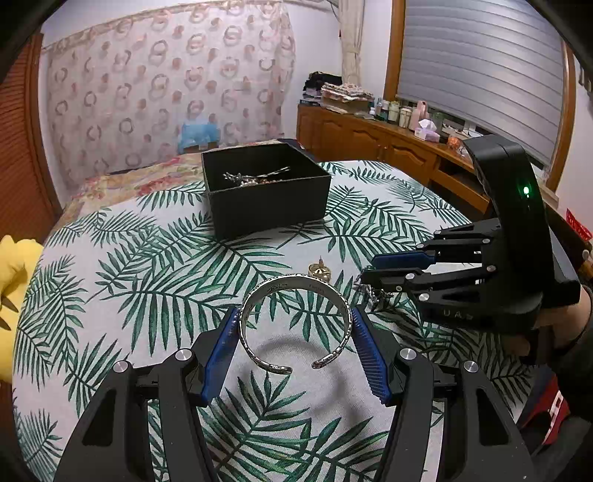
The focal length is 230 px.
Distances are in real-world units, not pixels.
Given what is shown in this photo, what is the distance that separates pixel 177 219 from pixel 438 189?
4.407 ft

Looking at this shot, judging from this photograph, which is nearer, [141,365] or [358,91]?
[141,365]

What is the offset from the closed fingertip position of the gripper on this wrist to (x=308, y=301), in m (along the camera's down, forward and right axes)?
(0.005, 0.054, 0.010)

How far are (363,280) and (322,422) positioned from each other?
12.1cm

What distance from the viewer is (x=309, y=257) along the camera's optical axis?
0.727 feet

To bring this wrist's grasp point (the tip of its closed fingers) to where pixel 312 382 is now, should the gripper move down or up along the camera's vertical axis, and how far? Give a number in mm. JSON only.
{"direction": "down", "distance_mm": 52}

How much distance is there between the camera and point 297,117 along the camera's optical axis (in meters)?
2.048

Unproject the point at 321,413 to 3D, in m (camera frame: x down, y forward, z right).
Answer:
(0.102, 0.118, 0.016)

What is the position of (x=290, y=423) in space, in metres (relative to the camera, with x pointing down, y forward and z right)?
(0.105, 0.112, -0.004)

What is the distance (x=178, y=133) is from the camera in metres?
1.620

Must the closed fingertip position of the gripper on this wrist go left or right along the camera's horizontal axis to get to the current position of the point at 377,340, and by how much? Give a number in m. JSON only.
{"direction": "right", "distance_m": 0.033}

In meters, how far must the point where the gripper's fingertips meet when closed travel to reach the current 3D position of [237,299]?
0.068

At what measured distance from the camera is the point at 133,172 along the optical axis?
3.436ft

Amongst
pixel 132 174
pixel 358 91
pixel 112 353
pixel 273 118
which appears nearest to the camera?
pixel 112 353

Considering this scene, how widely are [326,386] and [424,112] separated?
167.0 centimetres

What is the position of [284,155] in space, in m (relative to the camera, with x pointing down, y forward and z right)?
(-0.144, 0.318, -0.018)

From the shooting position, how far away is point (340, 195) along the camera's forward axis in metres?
0.321

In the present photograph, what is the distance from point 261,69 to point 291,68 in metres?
0.297

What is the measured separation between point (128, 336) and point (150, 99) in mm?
2054

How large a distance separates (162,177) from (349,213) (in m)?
1.110

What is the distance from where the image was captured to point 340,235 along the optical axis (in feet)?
0.824

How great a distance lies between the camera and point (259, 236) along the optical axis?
0.784ft

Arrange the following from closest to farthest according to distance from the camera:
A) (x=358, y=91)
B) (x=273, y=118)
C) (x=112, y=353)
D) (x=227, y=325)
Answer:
1. (x=227, y=325)
2. (x=112, y=353)
3. (x=358, y=91)
4. (x=273, y=118)

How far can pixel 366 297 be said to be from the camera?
19.1 centimetres

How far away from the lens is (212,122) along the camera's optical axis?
1.712 m

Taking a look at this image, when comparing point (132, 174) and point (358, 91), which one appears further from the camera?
point (358, 91)
